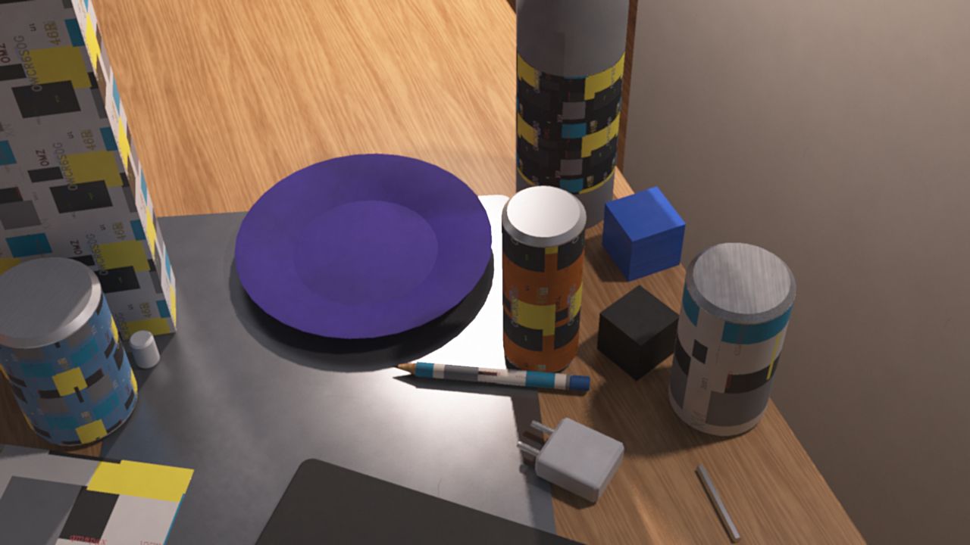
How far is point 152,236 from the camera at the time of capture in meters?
0.83

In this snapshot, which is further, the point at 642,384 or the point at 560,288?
the point at 642,384

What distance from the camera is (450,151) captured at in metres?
1.00

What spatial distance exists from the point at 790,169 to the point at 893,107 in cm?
20.5

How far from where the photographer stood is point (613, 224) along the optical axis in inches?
35.19

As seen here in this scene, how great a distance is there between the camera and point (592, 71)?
0.83m

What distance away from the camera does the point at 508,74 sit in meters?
1.07

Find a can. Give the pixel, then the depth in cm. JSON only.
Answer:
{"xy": [730, 337], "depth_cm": 72.9}

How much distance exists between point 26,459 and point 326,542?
216 mm

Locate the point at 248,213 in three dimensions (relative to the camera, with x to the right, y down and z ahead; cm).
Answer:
(-18.0, -4.5, 93.1)

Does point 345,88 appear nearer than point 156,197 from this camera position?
No

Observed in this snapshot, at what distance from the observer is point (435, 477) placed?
30.98 inches

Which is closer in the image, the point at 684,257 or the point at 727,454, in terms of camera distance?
the point at 727,454

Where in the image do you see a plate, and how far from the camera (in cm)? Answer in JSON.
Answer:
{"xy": [363, 245], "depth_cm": 92.3}

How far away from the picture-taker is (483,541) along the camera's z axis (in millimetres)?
741

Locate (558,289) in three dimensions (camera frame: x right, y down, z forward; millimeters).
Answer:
(47, 11, 776)

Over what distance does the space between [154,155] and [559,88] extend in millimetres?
365

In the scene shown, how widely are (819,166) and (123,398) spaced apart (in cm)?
69.1

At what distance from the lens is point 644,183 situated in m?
1.61
